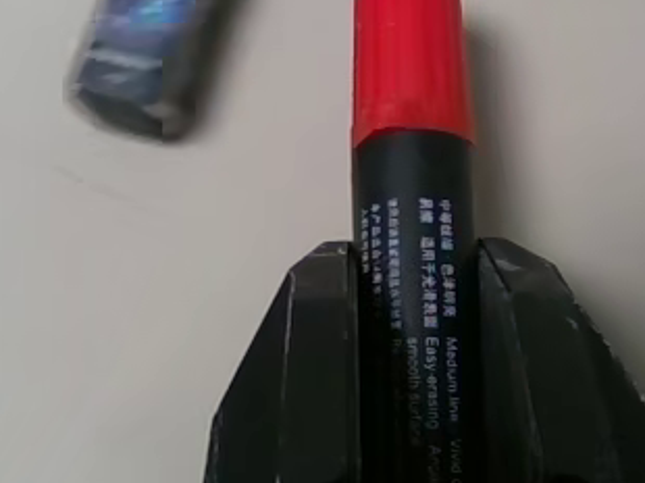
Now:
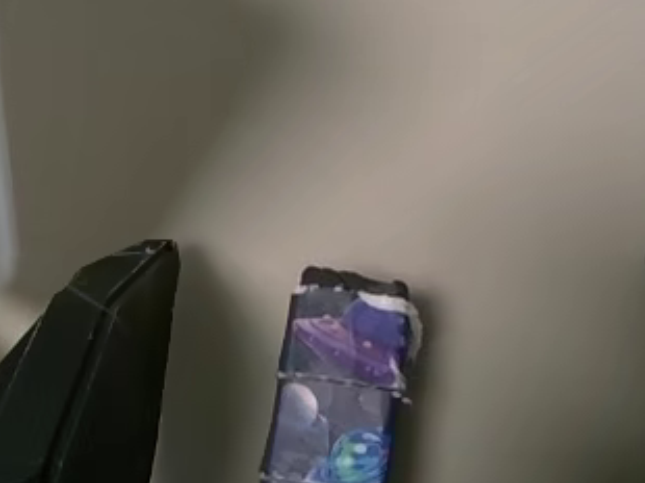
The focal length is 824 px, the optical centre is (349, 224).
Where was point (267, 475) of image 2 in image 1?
[86, 9]
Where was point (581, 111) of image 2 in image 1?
out of view
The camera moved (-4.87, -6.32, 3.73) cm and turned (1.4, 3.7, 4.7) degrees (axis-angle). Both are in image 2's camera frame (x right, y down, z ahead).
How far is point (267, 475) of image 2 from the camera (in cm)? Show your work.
In image 1: (86, 9)
Lens distortion: small
With the camera's turn undone = (86, 9) rotated by (-1.4, -3.7, -4.7) degrees = (11, 50)
Parallax in y = 50 - 475 = -425 px
Pixels from centre = 50 - 224 = -174 px
Depth = (focal length * move down - pixels from centre * move ahead) / parallax = (824 * (-6.32) - (-174) * 3.73) / (-425) = (-5207.68 - (-649.02)) / (-425) = -4558.66 / (-425) = 10.7 cm
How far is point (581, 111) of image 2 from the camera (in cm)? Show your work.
In image 1: out of view, so can't triangulate
Depth: about 12.2 cm
